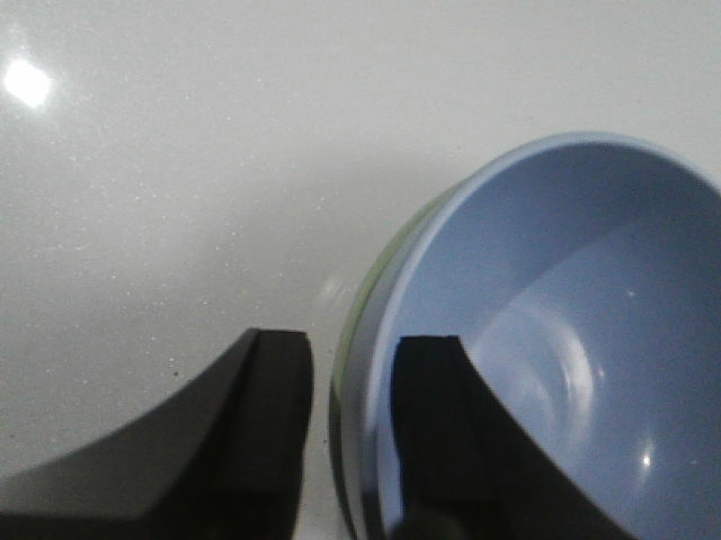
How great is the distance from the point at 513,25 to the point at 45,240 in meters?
0.18

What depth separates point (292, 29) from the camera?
20.0 centimetres

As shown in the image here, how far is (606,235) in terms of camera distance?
0.558ft

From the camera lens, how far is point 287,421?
8.3cm

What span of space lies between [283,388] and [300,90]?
13.2cm

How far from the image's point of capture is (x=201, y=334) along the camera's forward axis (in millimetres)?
179

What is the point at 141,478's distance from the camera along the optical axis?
64 mm

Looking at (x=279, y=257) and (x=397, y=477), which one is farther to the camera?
(x=279, y=257)

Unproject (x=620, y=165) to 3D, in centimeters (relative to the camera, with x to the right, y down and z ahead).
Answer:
(6.9, -2.1, 14.9)

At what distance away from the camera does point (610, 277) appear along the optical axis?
176 millimetres

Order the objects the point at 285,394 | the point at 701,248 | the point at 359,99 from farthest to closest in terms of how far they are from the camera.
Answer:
the point at 359,99 → the point at 701,248 → the point at 285,394

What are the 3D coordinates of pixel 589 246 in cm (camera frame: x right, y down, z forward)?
(7.1, 0.1, 17.3)

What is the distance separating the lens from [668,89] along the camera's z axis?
0.736 feet

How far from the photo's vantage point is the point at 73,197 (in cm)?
17.8

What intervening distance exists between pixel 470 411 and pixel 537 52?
6.73 inches

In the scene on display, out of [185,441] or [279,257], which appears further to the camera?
[279,257]

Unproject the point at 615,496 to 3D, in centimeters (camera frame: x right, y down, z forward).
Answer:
(7.8, 7.7, 17.0)

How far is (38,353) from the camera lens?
170mm

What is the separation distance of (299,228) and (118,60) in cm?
8.2

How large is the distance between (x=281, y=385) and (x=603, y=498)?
0.425 ft

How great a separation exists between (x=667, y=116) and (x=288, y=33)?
5.98 inches

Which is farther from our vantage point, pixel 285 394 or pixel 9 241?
pixel 9 241

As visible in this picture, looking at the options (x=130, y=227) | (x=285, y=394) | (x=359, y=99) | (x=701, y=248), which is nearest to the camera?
(x=285, y=394)
